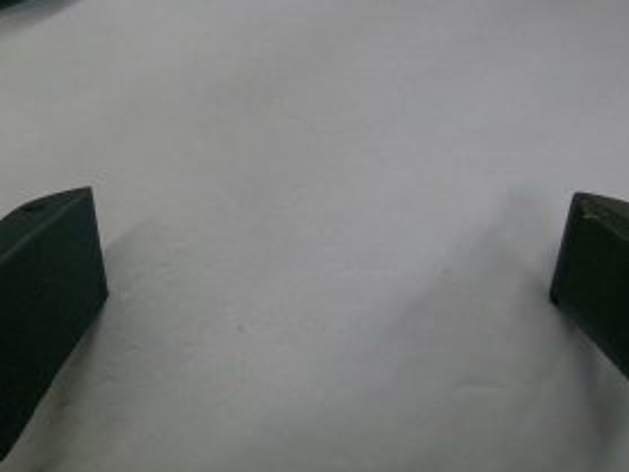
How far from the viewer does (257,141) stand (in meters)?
0.112

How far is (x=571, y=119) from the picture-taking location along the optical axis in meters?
0.119

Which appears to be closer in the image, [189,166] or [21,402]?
[21,402]

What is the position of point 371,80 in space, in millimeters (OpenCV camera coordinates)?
(14, -38, 121)

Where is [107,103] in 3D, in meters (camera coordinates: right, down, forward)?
(-0.049, -0.031, 0.114)

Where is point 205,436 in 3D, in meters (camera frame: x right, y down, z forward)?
(-0.019, 0.036, 0.087)

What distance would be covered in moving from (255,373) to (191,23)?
0.293ft

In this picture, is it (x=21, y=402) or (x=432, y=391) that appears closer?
(x=21, y=402)

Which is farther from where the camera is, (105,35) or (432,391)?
(105,35)

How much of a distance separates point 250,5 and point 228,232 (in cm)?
6.5

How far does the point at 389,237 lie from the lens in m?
0.105

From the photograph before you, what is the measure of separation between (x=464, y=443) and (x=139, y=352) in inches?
2.43

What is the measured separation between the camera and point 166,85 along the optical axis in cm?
11.7

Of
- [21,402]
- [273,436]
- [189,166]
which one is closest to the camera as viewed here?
[21,402]

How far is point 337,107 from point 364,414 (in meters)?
0.068

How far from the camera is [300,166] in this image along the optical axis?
0.362ft

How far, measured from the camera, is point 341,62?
0.123 meters

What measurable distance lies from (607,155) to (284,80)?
3.06 inches

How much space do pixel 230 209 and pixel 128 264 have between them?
0.024 metres

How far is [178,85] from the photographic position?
4.62 inches

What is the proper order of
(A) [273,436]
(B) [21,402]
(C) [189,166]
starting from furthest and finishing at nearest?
(C) [189,166] → (A) [273,436] → (B) [21,402]

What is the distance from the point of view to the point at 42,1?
0.125m

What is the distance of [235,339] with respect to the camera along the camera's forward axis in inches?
3.72
